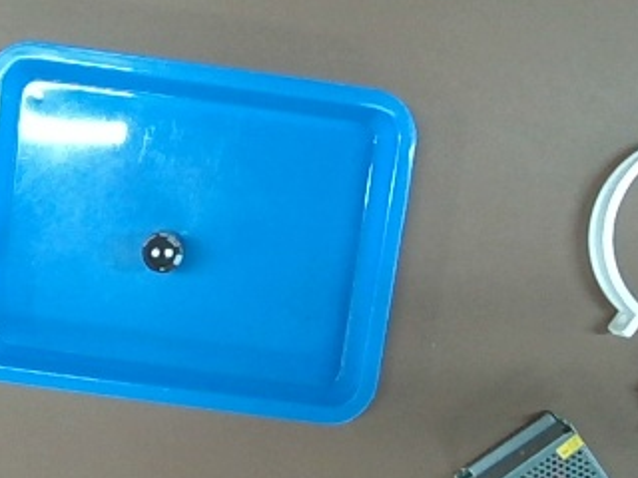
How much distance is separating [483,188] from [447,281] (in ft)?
0.268

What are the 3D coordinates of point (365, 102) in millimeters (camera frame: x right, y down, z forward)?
(34, -104, 606)

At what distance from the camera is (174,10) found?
1.992 ft

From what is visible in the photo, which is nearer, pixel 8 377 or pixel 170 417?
pixel 8 377

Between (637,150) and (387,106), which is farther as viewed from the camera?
(637,150)

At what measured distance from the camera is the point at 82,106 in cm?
59.9

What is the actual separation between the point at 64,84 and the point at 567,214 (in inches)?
16.61

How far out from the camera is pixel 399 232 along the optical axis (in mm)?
623

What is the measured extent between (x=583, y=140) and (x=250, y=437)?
1.202 ft

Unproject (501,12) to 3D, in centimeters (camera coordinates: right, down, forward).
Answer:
(14.3, -18.1, 65.0)

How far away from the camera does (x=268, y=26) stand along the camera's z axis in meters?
0.620

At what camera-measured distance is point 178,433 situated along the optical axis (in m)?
0.630

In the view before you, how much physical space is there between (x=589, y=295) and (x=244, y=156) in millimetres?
310

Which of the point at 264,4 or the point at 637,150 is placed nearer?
the point at 264,4

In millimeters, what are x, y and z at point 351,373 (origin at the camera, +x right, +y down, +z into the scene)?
(25, 109, 632)

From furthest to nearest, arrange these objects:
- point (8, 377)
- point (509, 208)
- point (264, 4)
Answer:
point (509, 208)
point (264, 4)
point (8, 377)

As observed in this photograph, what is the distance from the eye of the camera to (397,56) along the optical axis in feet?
2.096

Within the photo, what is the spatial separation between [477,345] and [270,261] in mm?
188

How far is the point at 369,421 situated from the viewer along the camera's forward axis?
0.656 m

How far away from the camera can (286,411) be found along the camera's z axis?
61.4cm

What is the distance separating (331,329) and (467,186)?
6.34 inches

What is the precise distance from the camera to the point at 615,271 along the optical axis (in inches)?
25.78

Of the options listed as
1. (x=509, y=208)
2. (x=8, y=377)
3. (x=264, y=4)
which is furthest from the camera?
(x=509, y=208)
